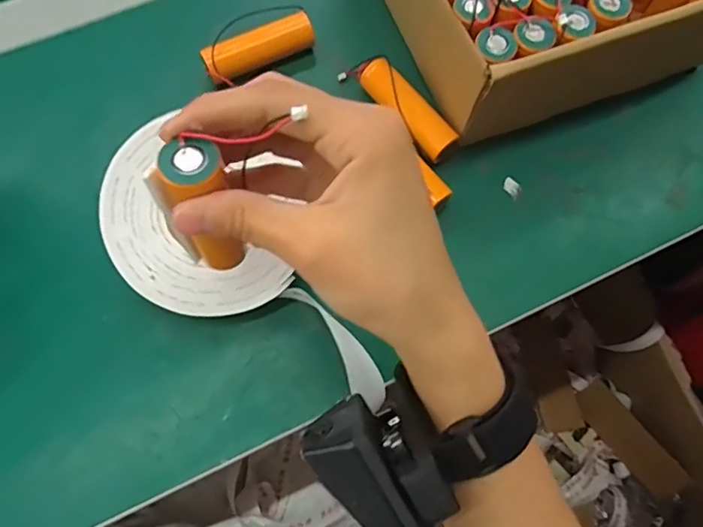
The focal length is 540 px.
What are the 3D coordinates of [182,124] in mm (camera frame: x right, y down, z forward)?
(-57, -47, 181)

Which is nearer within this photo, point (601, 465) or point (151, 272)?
point (151, 272)

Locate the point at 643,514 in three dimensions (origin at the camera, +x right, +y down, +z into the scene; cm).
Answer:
(41.4, 35.7, 76.0)

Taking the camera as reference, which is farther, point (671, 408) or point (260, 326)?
point (671, 408)

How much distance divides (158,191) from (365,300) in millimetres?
80

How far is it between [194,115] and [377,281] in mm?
84

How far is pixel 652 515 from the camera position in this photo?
2.460ft

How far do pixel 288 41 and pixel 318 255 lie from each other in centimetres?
21.7

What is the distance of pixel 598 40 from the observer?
0.910 feet

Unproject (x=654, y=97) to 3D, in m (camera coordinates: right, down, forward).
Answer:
(0.200, -0.110, 0.354)

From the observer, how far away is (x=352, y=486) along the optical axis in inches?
7.91

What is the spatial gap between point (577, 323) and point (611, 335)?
11.5 cm

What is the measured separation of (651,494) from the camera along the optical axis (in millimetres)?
758

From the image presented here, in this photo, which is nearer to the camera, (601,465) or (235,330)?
(235,330)

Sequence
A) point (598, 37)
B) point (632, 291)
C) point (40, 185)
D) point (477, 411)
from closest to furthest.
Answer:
point (477, 411) → point (598, 37) → point (40, 185) → point (632, 291)

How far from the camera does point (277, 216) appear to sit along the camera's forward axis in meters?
0.18

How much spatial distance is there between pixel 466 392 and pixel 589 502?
0.72 metres

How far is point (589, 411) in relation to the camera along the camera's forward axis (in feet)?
2.69

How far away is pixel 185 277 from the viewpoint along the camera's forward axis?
11.02 inches

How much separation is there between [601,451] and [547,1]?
709 millimetres

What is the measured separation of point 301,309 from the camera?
304mm

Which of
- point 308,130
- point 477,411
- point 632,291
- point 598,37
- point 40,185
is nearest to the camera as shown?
point 308,130

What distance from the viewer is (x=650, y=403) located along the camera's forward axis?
31.32 inches
